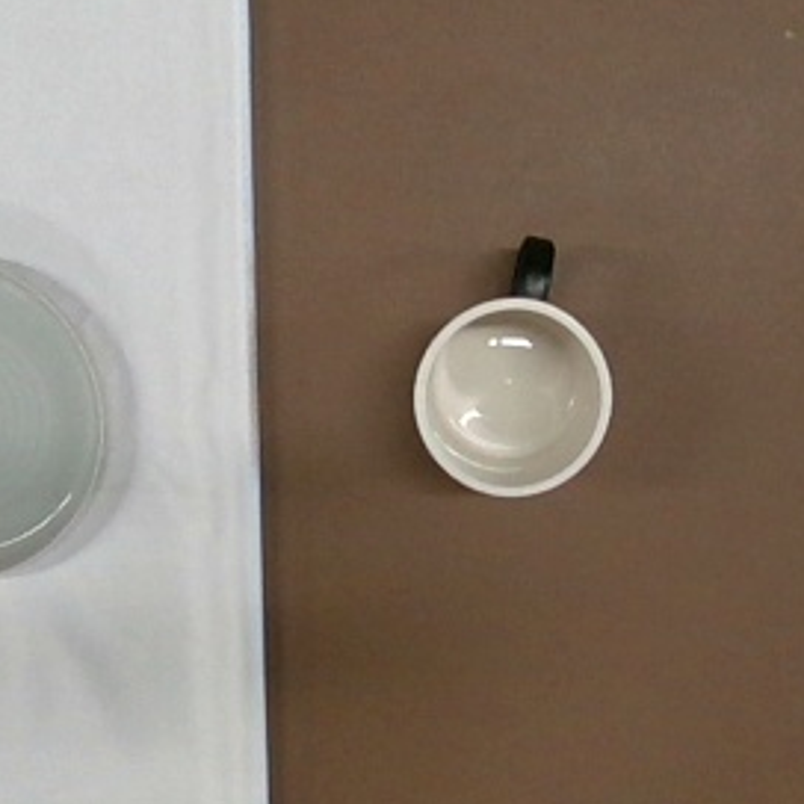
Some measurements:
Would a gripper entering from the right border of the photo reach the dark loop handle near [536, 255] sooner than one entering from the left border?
yes

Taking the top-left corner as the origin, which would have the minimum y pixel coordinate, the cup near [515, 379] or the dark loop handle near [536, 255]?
the dark loop handle

